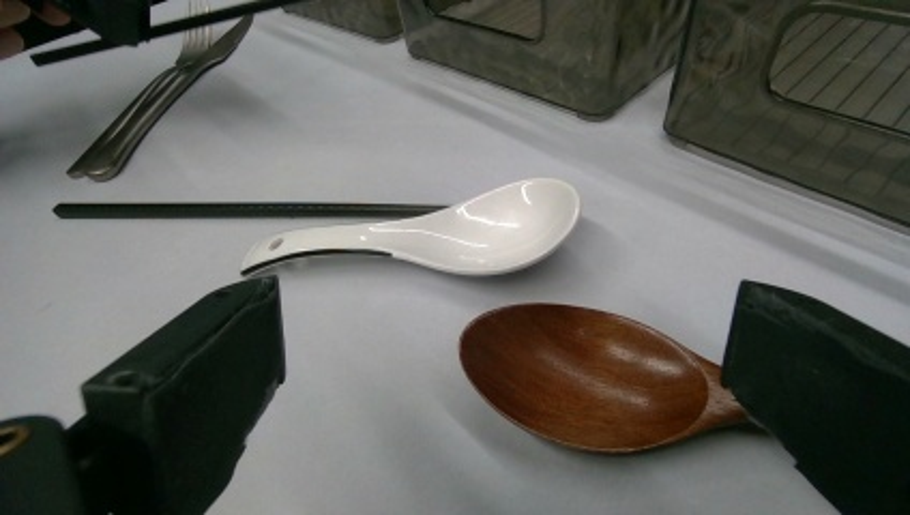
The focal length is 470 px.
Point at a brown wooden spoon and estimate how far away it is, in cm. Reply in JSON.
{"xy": [584, 376], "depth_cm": 12.6}
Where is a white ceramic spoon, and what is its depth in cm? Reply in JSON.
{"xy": [430, 230], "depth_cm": 17.3}
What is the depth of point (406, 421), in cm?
13.6
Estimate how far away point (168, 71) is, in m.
0.337
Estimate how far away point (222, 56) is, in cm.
34.5
